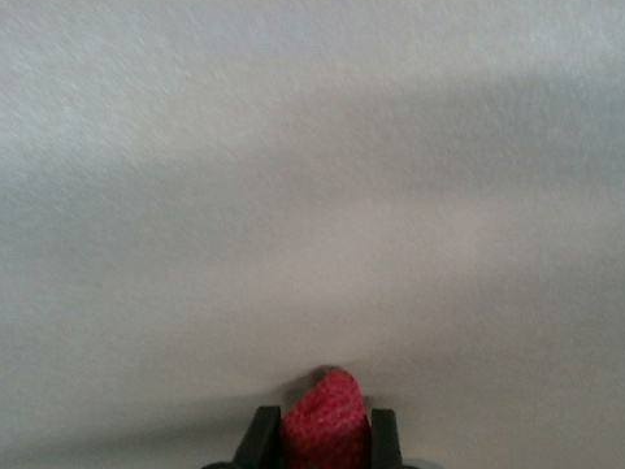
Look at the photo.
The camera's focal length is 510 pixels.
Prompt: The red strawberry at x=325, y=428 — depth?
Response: Its depth is about 5.5 in.

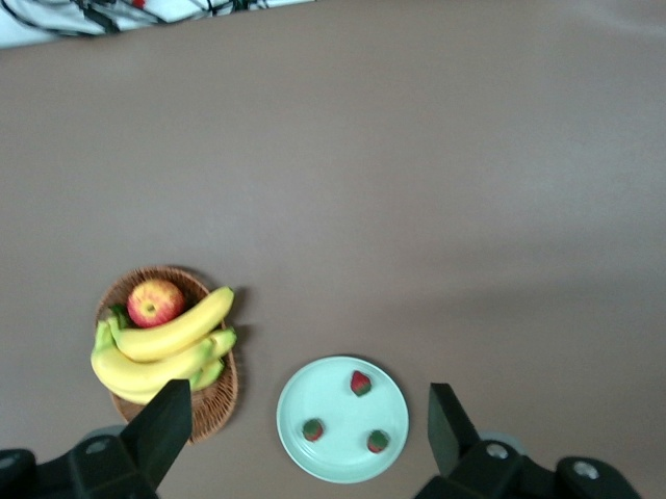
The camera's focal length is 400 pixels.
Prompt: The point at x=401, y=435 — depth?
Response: Its depth is about 24.2 in.

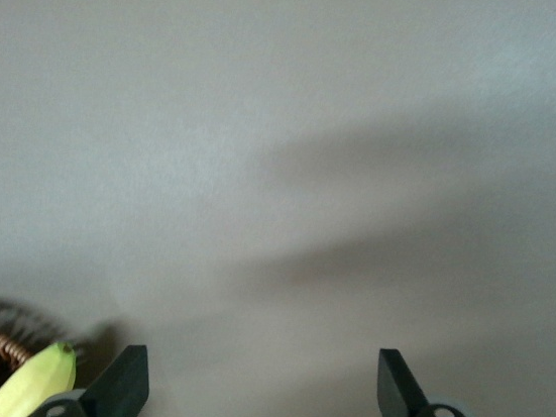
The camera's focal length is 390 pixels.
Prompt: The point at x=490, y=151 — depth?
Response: Its depth is about 10.3 in.

